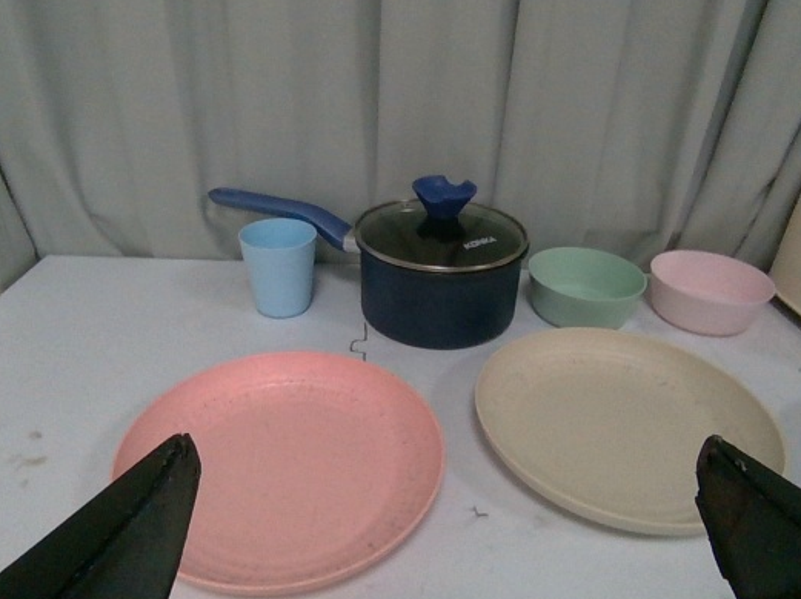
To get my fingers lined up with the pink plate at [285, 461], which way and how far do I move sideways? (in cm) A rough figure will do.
Left 8 centimeters.

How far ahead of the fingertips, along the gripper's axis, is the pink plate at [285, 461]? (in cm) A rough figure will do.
26 centimeters.

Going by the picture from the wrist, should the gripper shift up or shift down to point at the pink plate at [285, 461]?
Down.

